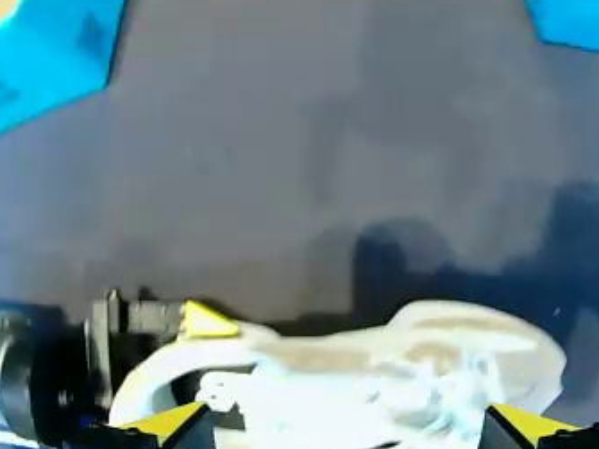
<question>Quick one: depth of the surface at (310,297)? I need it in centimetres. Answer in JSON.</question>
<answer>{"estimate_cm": 27.0}</answer>
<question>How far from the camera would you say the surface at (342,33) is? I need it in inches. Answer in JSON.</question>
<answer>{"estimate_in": 11.4}</answer>
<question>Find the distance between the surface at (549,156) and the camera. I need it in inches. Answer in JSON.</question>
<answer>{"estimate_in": 10.0}</answer>
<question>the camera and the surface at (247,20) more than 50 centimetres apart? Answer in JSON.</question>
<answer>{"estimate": false}</answer>
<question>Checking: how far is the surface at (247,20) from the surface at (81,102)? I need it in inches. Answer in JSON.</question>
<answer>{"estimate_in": 7.2}</answer>
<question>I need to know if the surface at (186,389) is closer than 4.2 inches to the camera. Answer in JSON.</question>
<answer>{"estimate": false}</answer>
